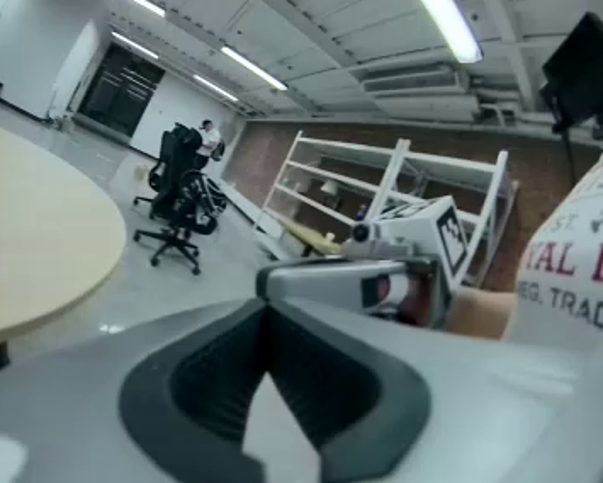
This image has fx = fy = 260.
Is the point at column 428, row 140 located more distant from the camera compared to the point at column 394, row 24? Yes.
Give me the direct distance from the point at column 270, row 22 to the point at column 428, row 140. It comes to 2.55 meters.
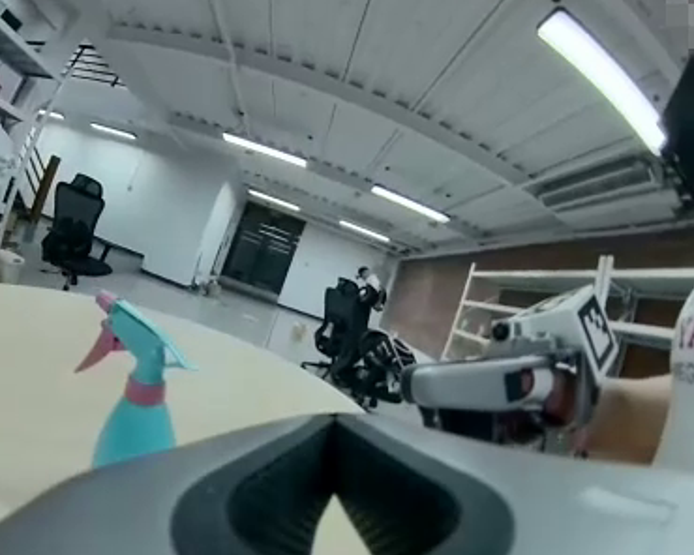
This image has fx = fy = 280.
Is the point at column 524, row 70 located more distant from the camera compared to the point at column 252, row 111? No.
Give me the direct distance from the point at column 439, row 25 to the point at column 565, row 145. It comes to 1.61 meters.
